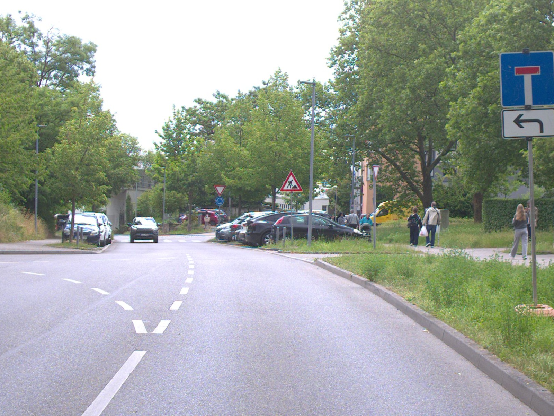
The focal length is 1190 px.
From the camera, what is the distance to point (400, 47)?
71846 mm

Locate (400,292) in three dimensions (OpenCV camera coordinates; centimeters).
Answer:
(188, 128, 1814)

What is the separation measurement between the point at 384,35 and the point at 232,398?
62.9 metres

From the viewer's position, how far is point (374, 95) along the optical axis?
76524 mm

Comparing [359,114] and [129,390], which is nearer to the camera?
[129,390]

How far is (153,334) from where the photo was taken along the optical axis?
13.1 m

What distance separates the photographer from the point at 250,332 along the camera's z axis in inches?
525

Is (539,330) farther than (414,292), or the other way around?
(414,292)

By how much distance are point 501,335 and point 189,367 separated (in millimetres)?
2829

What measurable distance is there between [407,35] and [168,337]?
58.4 m

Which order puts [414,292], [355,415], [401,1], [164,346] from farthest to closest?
[401,1], [414,292], [164,346], [355,415]

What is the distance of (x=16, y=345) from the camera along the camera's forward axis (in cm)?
1189

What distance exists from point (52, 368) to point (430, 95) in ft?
196

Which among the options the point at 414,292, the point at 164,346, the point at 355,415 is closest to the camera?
the point at 355,415

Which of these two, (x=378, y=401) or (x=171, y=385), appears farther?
(x=171, y=385)

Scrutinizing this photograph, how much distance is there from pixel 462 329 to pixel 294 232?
3438cm

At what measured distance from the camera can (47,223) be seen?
6324 centimetres

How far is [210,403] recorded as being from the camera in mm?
8750

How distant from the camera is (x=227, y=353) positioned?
11488mm

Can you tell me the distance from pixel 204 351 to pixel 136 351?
68 cm

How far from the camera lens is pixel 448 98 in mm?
65916

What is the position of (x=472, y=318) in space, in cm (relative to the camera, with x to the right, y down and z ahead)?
(218, 122, 1322)

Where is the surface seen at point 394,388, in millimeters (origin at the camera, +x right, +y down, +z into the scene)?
(955, 1449, 9596)
